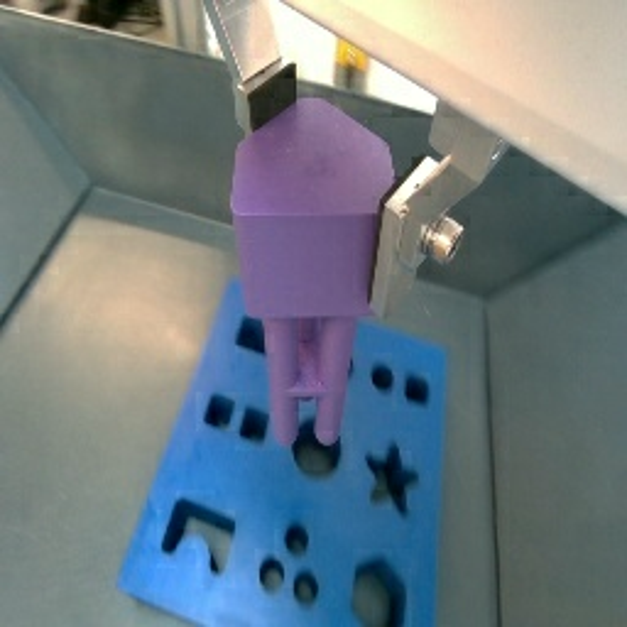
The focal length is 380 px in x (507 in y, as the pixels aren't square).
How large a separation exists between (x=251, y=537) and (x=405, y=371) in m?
0.180

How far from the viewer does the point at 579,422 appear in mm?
333

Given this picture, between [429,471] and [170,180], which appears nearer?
[429,471]

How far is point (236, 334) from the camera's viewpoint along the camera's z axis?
1.226 ft

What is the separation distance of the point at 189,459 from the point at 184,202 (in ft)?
0.929

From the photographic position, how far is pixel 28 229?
0.452 meters

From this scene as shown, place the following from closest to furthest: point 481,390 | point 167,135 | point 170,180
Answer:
point 481,390, point 167,135, point 170,180

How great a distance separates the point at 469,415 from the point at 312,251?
34.8 cm

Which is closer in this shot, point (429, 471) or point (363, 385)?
point (429, 471)

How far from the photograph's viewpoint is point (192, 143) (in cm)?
45.6

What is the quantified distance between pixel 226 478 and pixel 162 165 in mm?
319

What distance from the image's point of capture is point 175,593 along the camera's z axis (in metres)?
0.274

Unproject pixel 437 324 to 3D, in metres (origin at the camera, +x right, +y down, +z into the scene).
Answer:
(0.157, 0.010, 0.459)

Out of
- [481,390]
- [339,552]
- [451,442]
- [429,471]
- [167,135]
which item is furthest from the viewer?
[167,135]

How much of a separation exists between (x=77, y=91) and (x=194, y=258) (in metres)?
0.200

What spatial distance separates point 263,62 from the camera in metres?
0.128

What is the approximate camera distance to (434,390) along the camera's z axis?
1.186 ft

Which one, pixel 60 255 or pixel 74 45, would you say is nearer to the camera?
pixel 74 45

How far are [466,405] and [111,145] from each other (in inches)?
19.22

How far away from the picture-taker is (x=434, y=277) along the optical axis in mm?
480

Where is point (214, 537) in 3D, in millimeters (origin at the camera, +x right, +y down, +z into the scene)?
(-80, 147, 331)

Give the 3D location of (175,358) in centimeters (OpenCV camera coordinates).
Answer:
(-14.3, 3.7, 41.4)

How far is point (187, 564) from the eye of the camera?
282mm
